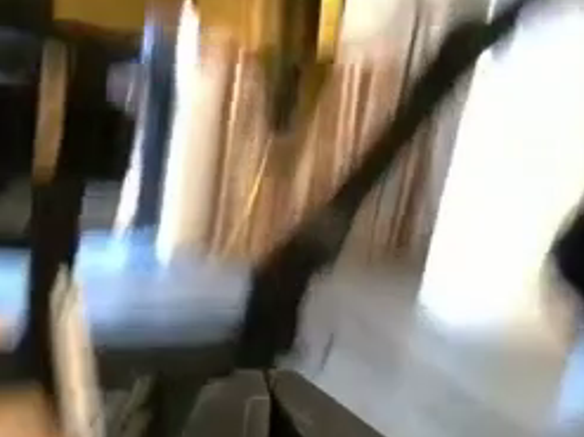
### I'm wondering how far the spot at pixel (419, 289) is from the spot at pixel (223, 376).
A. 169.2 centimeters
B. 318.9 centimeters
B

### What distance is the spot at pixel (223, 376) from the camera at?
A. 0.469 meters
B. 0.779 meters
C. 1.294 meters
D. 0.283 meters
B

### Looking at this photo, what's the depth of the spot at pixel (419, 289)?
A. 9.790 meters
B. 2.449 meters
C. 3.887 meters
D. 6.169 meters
C

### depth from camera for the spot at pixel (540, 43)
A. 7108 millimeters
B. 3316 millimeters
B

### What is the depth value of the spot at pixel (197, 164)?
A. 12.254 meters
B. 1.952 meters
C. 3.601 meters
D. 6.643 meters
C

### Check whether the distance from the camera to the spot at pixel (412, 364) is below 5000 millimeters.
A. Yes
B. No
A

